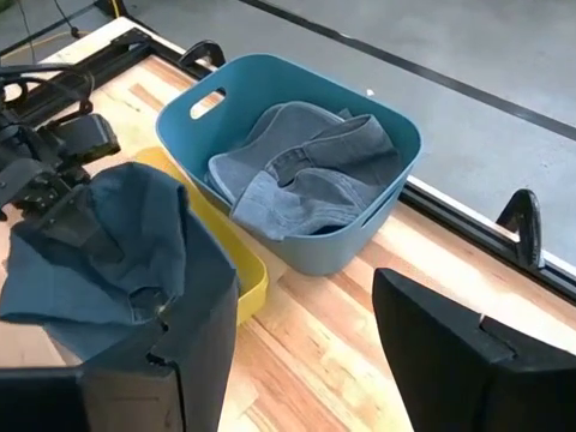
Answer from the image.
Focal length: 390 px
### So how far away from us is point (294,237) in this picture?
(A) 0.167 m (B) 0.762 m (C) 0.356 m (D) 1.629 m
C

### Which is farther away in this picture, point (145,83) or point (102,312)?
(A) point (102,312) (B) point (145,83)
B

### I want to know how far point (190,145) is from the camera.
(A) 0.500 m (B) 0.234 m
A

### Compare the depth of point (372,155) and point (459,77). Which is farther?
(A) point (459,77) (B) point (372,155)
A

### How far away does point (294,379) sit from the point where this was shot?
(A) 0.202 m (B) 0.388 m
B

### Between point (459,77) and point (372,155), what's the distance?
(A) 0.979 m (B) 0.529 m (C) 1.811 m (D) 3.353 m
C

